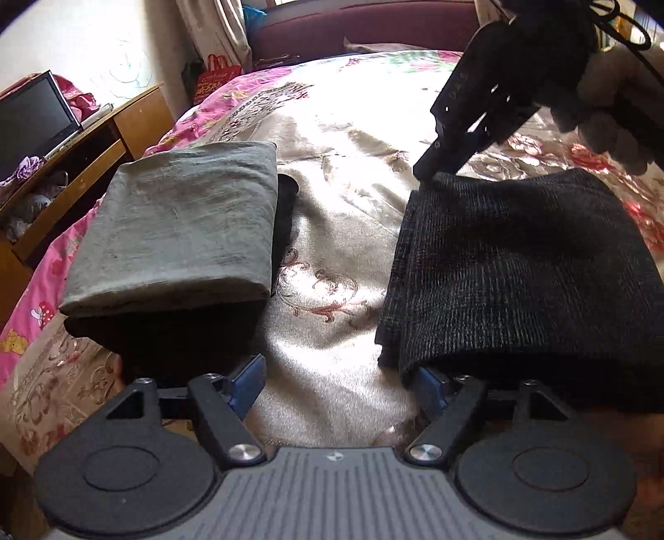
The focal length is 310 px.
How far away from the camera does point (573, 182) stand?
0.201 metres

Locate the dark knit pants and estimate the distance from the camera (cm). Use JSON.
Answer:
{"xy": [518, 270], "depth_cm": 14.8}

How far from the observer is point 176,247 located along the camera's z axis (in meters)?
0.223

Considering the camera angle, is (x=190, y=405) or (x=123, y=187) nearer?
(x=190, y=405)

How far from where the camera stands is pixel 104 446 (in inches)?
1.97

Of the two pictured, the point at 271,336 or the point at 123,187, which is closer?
the point at 271,336

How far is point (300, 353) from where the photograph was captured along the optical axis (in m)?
0.208

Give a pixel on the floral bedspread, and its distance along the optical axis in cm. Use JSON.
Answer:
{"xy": [332, 200], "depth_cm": 31.2}

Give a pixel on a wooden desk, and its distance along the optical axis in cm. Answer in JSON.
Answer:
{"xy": [83, 166], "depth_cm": 85.7}

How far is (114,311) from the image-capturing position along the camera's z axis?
7.59 inches

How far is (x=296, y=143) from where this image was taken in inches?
16.20

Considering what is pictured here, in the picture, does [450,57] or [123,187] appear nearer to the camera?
[123,187]

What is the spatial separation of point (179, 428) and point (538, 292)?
236 millimetres

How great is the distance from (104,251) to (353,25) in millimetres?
2168

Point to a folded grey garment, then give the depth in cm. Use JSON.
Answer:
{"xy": [178, 229], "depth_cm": 23.9}

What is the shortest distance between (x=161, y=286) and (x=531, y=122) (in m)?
0.584

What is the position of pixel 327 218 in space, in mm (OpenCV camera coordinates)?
(-7, -67, 295)

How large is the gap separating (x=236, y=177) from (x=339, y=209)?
0.105 m

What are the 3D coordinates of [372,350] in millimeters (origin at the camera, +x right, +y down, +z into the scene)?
(25, 42, 202)

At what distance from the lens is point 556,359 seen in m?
0.109

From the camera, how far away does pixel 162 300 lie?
200mm
